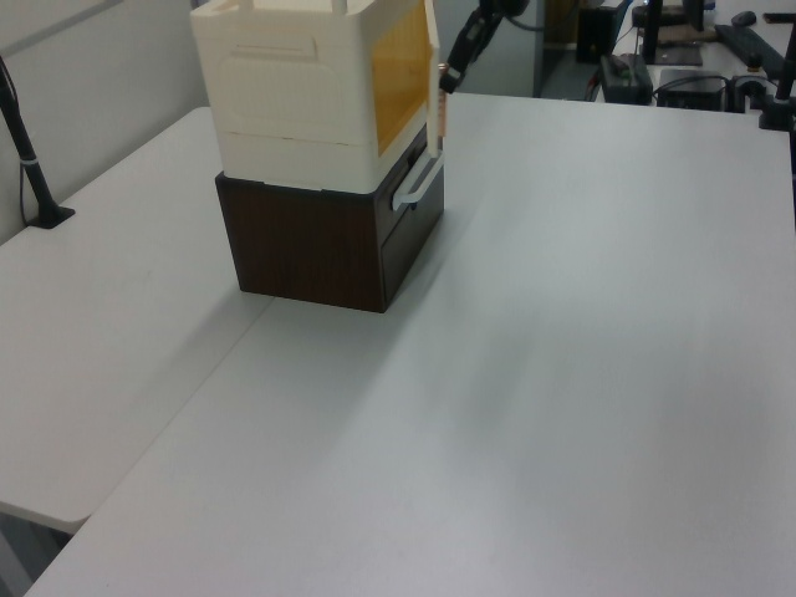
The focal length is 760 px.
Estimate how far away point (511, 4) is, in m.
0.913
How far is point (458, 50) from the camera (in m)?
0.940
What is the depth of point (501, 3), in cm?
91.0
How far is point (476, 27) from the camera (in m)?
0.927
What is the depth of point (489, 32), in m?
0.951
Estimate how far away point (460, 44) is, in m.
0.929
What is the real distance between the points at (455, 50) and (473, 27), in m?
0.034
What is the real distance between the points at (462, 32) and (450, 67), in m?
0.072
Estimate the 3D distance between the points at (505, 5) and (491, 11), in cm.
1.8
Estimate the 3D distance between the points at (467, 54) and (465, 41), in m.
0.018
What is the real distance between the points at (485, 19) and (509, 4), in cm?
3.3
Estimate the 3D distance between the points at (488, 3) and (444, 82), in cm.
12.1
